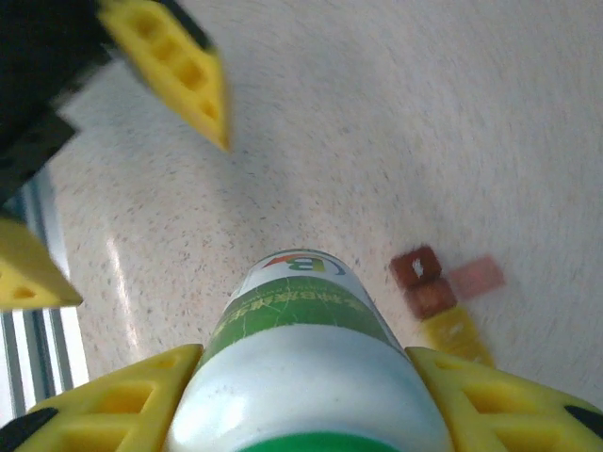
From the look of it, pixel 104,282 is 33.4cm from the camera.
Of pixel 163,254 and pixel 130,41, the camera is closer to pixel 130,41.
A string stretched from pixel 480,244 to pixel 163,254 would measure 29.6cm.
